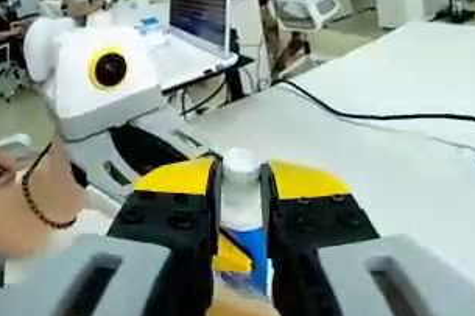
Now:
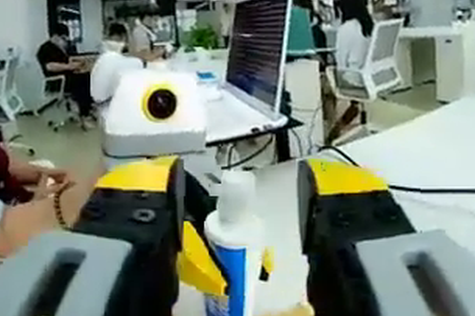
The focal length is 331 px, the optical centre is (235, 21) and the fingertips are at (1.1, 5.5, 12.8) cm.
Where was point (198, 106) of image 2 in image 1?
[149, 65]
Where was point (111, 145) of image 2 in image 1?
[65, 128]
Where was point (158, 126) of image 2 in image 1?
[109, 95]
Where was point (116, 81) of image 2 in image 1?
[54, 51]
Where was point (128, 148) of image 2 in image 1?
[84, 127]
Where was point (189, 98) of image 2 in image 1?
[138, 59]
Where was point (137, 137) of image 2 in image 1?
[91, 113]
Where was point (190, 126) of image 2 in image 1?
[142, 87]
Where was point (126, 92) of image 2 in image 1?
[71, 63]
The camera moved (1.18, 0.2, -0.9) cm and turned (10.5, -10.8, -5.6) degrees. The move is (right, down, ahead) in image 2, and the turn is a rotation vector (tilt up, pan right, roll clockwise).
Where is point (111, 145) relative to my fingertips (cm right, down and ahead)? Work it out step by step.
Match in image 1: (65, 128)
Lens distortion: too large to triangulate
Estimated depth ≈ 20.8 cm
Right of the camera ≈ -8.7 cm
Down from the camera ≈ 8.7 cm
Offset = (right, down, depth) − fingertips = (-8.7, 8.7, 20.8) − (1.1, 5.5, 12.8) = (-9.8, 3.2, 8.0) cm
Between the fingers? no
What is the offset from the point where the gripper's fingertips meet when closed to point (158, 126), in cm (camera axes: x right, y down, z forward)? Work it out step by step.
Match in image 1: (109, 95)
Lens distortion: too large to triangulate
Estimated depth ≈ 21.9 cm
Right of the camera ≈ -5.5 cm
Down from the camera ≈ 7.4 cm
Offset = (right, down, depth) − fingertips = (-5.5, 7.4, 21.9) − (1.1, 5.5, 12.8) = (-6.6, 1.9, 9.1) cm
Between the fingers? no
